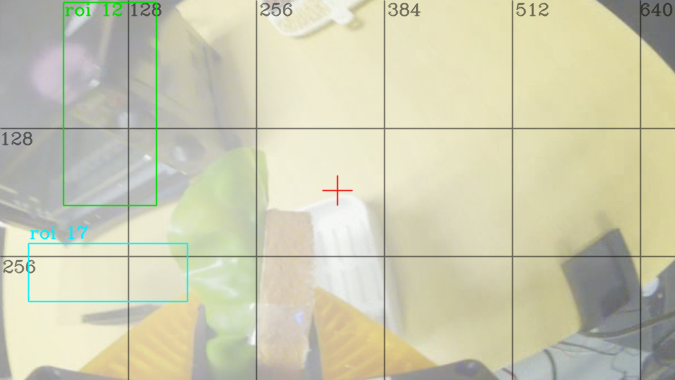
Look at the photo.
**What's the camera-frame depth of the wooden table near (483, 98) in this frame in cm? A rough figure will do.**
33 cm

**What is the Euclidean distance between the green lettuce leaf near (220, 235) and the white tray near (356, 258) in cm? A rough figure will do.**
21 cm

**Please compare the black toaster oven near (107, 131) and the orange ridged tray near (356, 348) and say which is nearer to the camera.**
the orange ridged tray

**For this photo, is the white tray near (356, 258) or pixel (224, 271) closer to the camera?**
pixel (224, 271)

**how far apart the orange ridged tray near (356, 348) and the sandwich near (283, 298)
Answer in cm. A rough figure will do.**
3 cm

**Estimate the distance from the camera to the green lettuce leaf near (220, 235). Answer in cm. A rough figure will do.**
11 cm

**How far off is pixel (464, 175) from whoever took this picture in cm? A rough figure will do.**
31 cm

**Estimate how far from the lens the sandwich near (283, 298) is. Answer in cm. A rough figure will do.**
10 cm

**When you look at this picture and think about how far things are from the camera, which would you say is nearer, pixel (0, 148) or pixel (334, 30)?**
pixel (0, 148)

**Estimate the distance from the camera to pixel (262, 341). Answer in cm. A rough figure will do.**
10 cm

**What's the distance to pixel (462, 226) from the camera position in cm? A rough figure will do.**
30 cm

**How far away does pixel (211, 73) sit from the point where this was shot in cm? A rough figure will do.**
42 cm

